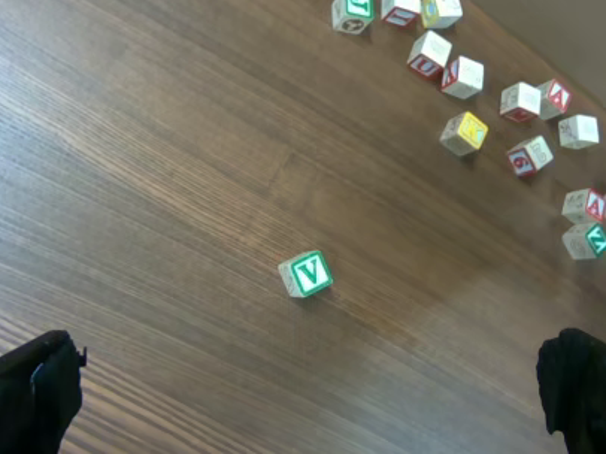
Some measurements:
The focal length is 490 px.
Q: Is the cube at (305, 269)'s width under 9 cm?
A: yep
